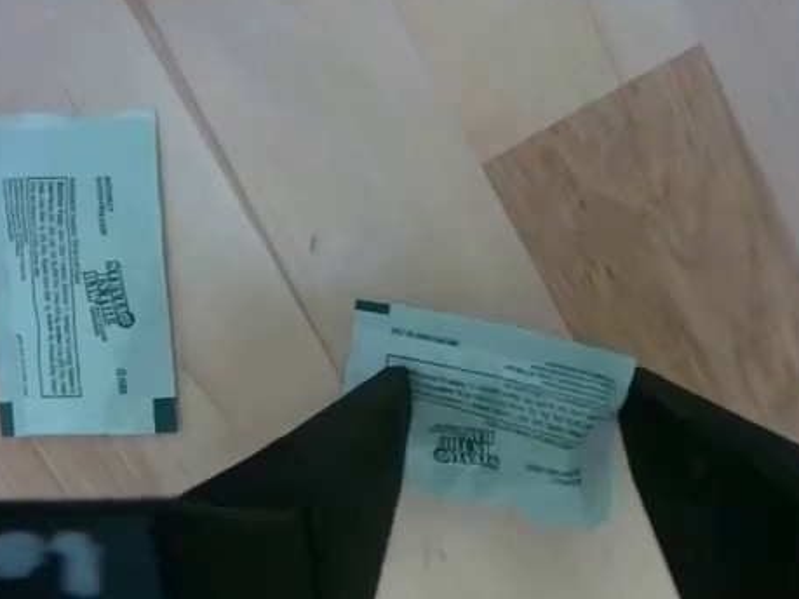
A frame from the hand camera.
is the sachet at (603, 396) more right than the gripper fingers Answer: yep
